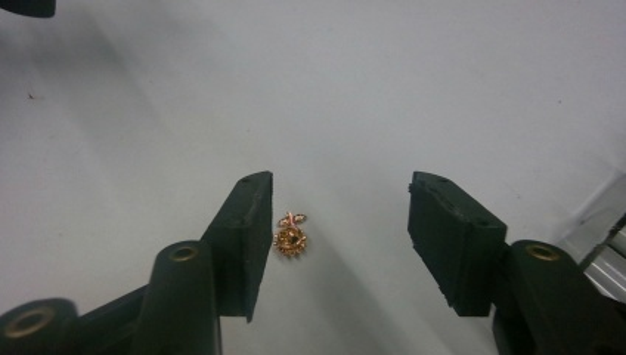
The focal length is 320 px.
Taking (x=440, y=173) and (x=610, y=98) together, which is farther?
(x=610, y=98)

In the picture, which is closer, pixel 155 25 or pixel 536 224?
pixel 536 224

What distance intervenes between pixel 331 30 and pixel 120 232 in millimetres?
181

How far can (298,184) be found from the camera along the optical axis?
159 millimetres

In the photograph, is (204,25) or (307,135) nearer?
(307,135)

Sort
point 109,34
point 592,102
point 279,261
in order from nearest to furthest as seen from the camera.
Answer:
1. point 279,261
2. point 592,102
3. point 109,34

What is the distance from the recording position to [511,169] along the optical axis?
0.164 meters

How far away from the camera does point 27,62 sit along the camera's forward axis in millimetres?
204

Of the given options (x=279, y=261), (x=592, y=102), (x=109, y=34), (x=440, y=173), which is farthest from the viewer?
(x=109, y=34)

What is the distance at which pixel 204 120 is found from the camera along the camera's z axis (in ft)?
0.592

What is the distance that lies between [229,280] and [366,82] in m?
0.158

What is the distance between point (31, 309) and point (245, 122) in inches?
5.34

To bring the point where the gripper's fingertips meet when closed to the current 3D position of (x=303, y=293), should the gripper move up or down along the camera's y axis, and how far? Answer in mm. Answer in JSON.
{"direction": "down", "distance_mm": 39}

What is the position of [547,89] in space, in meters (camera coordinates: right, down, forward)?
(0.144, -0.054, 0.195)

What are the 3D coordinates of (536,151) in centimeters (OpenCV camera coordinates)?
(12.1, -1.4, 17.0)

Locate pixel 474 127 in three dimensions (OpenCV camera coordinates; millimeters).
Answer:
(91, -28, 179)

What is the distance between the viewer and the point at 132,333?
2.37 inches

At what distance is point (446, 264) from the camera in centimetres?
8.2

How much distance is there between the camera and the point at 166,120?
18.0cm

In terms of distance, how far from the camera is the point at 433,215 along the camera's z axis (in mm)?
88

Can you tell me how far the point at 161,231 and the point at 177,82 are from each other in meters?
0.098

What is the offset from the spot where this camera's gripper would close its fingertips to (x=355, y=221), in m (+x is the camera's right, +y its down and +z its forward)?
(0.011, 0.012, 0.036)

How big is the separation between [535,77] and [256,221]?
0.210 m

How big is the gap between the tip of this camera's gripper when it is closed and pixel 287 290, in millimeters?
47

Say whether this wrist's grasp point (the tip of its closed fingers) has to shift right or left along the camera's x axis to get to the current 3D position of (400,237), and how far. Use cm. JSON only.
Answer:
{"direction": "right", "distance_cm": 3.1}

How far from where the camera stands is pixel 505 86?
19.6 cm

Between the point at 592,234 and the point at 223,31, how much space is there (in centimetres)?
23.9
